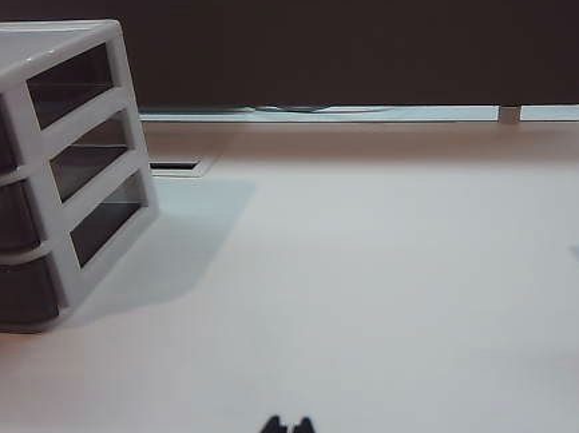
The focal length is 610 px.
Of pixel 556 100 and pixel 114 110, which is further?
pixel 556 100

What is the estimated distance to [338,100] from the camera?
677mm

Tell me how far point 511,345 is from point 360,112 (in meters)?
0.434

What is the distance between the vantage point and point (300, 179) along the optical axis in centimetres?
57.6

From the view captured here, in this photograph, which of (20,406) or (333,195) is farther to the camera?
(333,195)

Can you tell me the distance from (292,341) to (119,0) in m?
0.468

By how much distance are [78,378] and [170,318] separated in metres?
0.065

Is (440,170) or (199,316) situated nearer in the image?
(199,316)

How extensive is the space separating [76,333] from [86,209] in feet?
0.274

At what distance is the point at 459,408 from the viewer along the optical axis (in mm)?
311

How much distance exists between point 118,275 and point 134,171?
0.084 m

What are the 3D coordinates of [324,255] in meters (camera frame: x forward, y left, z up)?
(0.453, -0.026, -0.029)

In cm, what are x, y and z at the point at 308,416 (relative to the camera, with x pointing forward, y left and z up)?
(31.6, -1.0, -10.3)

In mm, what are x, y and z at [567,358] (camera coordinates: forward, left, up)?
(334, -157, -81)

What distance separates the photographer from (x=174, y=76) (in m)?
0.702

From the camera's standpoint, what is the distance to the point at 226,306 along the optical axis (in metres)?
0.408

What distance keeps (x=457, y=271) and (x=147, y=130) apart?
17.35 inches

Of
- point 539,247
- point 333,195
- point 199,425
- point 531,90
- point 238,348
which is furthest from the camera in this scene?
point 531,90

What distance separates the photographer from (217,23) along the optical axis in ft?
2.166

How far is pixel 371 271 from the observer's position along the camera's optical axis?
42.8 cm

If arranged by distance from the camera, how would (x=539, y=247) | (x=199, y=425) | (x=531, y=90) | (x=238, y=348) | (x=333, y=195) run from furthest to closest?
1. (x=531, y=90)
2. (x=333, y=195)
3. (x=539, y=247)
4. (x=238, y=348)
5. (x=199, y=425)

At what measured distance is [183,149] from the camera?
666 millimetres

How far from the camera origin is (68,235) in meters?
0.407
